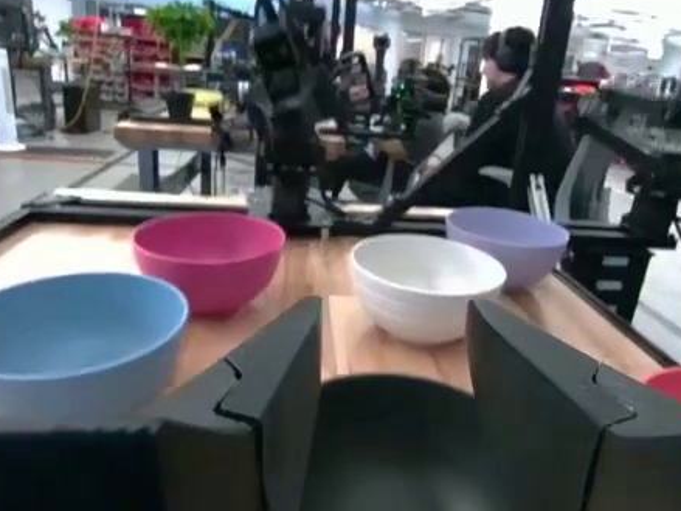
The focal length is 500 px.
**Which side should I shove the red bowl at (x=214, y=241) from, right or left, so it slides out of the frame across the more distant side edge?**
Left

**When adding a border on one side to centre the blue bowl at (x=62, y=347), which side is left without a border, left or right?**
Right

**After exchanging the two side halves of this picture, would the right half contain the part of the blue bowl at (x=62, y=347)?**
Yes

